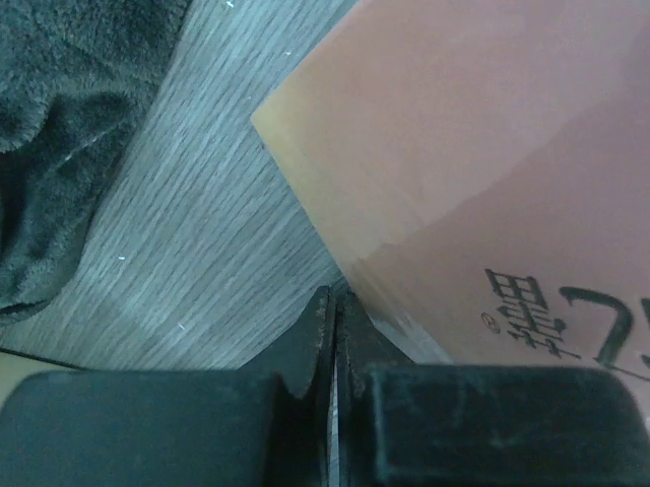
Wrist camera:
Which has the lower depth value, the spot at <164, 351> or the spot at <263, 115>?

spot at <263, 115>

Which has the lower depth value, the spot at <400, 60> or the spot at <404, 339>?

spot at <400, 60>

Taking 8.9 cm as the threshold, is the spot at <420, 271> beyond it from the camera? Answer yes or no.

yes

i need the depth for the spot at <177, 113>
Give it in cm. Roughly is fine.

14

